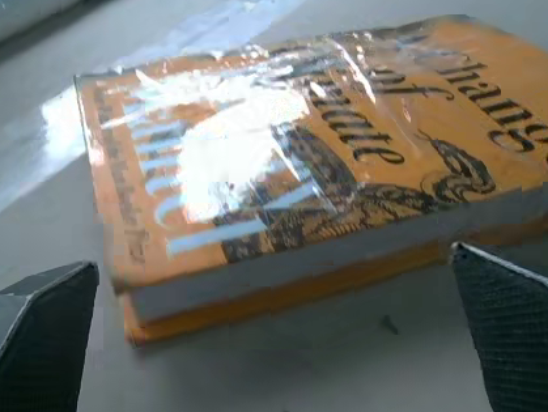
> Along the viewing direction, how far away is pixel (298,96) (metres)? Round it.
0.21 metres
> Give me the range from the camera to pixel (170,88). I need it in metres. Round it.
0.22 metres
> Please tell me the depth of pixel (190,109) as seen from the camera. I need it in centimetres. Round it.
21 centimetres
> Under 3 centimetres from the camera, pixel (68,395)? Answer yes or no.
No
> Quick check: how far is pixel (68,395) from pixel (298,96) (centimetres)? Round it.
16 centimetres
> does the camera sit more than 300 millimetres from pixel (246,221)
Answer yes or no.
No
